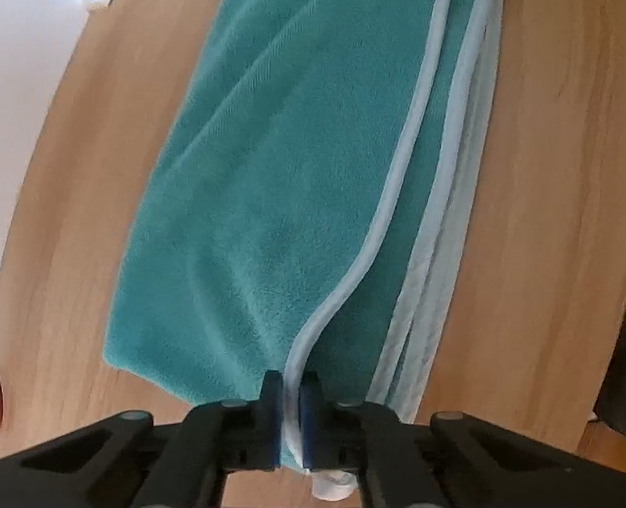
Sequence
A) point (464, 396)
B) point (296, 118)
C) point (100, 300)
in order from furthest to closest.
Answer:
point (100, 300), point (296, 118), point (464, 396)

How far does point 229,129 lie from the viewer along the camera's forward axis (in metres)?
0.23

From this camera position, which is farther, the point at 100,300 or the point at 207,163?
the point at 100,300

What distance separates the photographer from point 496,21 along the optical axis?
18.8 cm

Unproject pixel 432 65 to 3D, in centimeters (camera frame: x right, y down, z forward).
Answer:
(5.3, -8.4, 18.6)

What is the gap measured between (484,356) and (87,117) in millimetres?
363

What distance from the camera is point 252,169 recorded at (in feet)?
0.74

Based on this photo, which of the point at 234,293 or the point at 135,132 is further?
the point at 135,132

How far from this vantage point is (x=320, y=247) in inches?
7.68

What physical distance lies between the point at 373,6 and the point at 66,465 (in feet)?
0.74

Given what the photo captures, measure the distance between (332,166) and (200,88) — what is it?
11.3 centimetres

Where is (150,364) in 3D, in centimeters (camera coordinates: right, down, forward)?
(-9.1, 6.1, 23.9)

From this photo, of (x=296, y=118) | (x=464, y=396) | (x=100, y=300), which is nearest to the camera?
(x=464, y=396)

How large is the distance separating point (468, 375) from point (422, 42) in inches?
5.80

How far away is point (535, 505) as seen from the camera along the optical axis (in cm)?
5.6

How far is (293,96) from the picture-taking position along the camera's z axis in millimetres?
219

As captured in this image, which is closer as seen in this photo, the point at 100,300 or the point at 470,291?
the point at 470,291

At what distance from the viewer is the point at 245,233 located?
217 mm

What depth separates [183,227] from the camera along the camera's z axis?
242mm

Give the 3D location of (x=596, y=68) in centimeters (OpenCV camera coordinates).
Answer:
(12.8, -8.4, 16.4)

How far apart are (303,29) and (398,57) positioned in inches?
2.28

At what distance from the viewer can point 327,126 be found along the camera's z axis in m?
0.20

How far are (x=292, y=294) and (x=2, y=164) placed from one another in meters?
0.38
